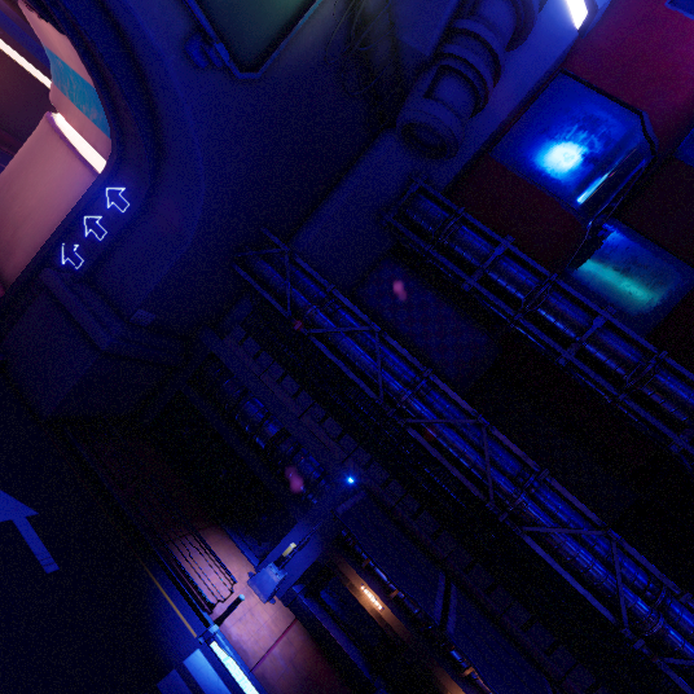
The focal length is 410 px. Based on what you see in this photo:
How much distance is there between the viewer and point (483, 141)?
2071 cm

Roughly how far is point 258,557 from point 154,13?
17.8m

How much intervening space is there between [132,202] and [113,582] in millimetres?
13029

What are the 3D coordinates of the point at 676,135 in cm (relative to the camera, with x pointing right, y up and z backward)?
(1597, 1017, -2038)

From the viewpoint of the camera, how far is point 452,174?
20.7 meters

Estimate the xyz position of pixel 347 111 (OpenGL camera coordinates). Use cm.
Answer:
(6, 923, -1700)

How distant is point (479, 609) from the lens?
13.6 meters

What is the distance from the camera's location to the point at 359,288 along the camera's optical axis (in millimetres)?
21087

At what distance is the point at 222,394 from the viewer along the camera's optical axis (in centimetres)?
1853

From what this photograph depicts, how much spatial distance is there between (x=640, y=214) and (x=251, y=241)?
2422 centimetres

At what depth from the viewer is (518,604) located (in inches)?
543

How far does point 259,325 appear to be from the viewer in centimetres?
1855

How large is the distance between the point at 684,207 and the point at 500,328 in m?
15.7

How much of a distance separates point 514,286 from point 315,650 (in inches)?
656

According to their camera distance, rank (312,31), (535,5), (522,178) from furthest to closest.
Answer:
(522,178) > (535,5) > (312,31)

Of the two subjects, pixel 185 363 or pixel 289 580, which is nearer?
pixel 289 580

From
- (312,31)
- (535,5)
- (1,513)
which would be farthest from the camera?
(535,5)

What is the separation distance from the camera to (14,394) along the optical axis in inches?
610

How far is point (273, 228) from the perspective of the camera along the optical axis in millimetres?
18338

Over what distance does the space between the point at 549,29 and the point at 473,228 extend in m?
9.35

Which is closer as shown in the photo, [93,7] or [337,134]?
[93,7]

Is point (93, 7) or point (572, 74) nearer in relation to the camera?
point (93, 7)

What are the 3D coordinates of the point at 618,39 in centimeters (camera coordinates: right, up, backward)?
(1313, 1477, -2069)
